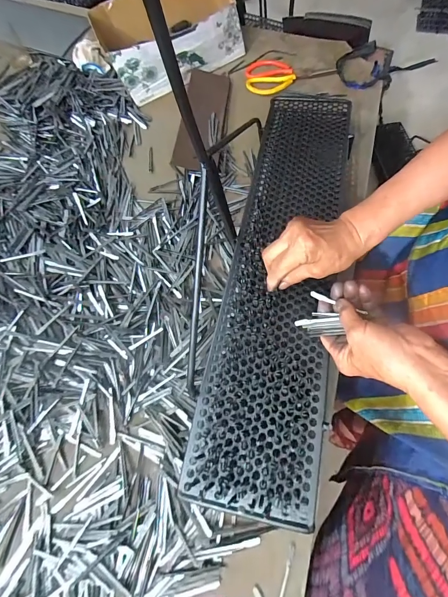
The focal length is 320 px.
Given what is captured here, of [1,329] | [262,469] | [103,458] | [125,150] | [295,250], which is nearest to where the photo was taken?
[295,250]

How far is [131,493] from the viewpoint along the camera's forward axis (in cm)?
45.3

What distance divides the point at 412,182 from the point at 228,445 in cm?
35.5

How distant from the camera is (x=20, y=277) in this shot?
0.56m

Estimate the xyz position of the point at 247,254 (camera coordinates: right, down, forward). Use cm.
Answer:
(3.5, -6.6, 43.4)

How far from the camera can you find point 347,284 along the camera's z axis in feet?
1.12

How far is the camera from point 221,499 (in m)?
0.37

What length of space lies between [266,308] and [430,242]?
22.0 centimetres

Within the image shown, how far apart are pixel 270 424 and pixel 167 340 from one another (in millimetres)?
186

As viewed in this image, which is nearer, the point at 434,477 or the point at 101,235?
the point at 434,477

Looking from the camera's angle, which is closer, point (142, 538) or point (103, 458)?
point (142, 538)

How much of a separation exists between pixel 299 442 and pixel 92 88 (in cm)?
79.0

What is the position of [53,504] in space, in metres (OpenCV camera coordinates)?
(-0.200, 0.241, 0.474)

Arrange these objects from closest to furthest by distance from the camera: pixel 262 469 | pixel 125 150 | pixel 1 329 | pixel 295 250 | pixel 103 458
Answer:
1. pixel 295 250
2. pixel 262 469
3. pixel 103 458
4. pixel 1 329
5. pixel 125 150

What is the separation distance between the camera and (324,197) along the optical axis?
43.4cm

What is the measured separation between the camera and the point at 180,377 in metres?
0.47

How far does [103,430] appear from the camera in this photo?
487 millimetres

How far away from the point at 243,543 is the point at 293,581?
0.211 feet

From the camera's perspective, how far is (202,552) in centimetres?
41.6

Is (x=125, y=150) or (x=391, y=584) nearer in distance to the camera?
(x=391, y=584)

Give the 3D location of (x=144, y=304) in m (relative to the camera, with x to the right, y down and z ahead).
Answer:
(-0.117, 0.002, 0.516)

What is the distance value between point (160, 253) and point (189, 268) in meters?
0.06

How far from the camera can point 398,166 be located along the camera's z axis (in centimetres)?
99.8
